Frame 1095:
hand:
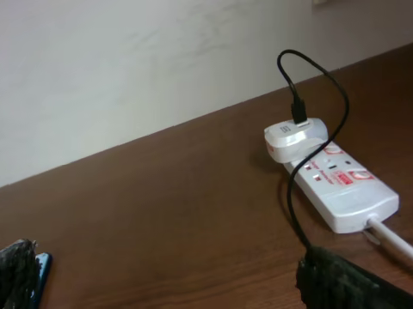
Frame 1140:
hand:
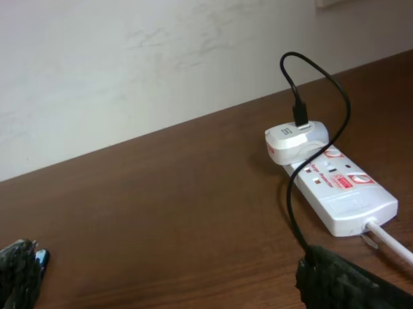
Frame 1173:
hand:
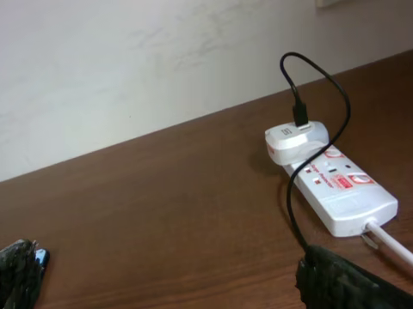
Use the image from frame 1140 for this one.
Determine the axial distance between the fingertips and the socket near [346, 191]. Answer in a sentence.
Moving straight along its axis, the tool tip reaches the level of the socket near [346, 191] after 6.7 inches.

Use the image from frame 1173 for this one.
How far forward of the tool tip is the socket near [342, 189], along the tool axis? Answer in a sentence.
Moving straight along its axis, the tool tip reaches the level of the socket near [342, 189] after 6.8 inches.

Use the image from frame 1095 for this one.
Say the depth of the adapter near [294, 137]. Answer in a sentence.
Measured from the camera, the adapter near [294, 137] is 13.2 inches away.

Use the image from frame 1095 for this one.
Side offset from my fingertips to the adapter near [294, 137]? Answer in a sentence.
For the fingers to line up with the adapter near [294, 137], the hand should shift 5.8 inches right.

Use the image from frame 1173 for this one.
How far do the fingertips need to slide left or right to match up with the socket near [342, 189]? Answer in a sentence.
Measured left/right from the fingertips, the socket near [342, 189] sits 6.8 inches right.

